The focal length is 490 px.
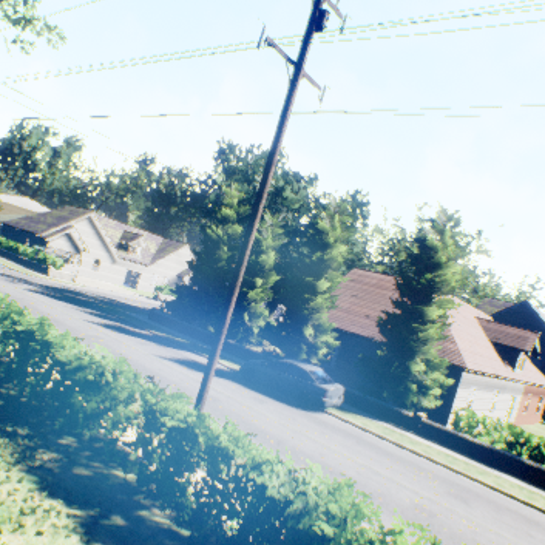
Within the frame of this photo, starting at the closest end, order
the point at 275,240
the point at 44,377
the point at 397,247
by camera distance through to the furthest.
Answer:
the point at 44,377 < the point at 275,240 < the point at 397,247

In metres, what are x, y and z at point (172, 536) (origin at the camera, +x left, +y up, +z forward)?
(1.61, -4.25, 7.64)

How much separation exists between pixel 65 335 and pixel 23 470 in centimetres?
436

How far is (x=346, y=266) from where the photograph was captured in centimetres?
3956

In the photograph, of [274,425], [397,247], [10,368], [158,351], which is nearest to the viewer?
[10,368]

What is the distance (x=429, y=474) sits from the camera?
1608 centimetres

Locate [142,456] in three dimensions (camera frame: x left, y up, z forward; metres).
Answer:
(2.77, -3.94, 10.22)

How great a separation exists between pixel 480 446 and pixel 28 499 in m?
18.3

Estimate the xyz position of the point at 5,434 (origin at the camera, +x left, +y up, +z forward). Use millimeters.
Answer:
(5234, -3196, 9316)

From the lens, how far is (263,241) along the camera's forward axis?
102 feet

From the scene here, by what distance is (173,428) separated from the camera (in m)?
8.50

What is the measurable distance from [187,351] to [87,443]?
642 inches

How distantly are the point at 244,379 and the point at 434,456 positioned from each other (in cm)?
872

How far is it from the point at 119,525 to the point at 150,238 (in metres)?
64.6

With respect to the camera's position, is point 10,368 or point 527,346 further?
point 527,346

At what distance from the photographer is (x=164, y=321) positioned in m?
33.7

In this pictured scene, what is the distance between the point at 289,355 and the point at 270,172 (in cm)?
1818

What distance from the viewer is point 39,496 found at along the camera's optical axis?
7.62 metres

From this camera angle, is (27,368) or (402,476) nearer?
(27,368)

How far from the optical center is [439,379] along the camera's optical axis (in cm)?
2400

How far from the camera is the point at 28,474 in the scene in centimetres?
818

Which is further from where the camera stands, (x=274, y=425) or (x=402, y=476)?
(x=274, y=425)

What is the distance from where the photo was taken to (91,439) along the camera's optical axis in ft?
34.5
